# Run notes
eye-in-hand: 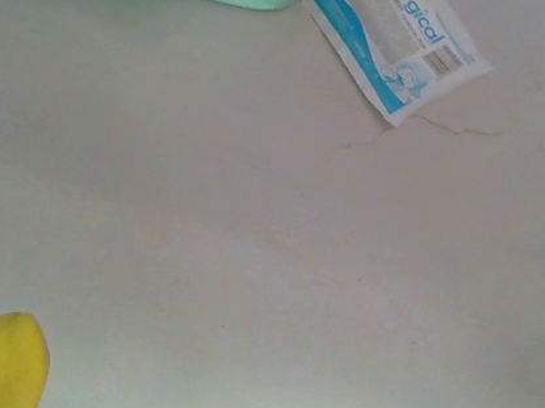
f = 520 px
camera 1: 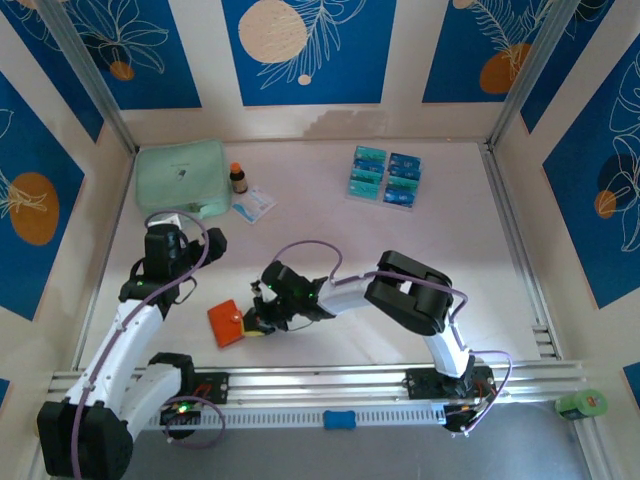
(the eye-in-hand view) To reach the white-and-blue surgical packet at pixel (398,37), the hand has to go right.
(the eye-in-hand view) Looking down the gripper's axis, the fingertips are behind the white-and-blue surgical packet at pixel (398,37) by 25 cm.
